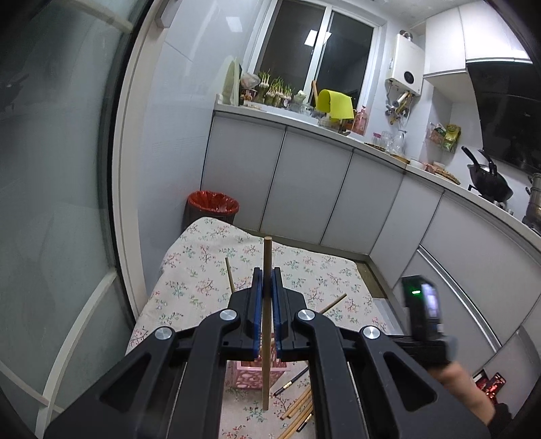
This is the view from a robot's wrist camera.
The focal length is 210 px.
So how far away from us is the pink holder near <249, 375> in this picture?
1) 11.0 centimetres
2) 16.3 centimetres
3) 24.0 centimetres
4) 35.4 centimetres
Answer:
3) 24.0 centimetres
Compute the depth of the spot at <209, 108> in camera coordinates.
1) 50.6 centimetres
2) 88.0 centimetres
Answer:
2) 88.0 centimetres
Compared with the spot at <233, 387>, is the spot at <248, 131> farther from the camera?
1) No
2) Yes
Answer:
2) Yes
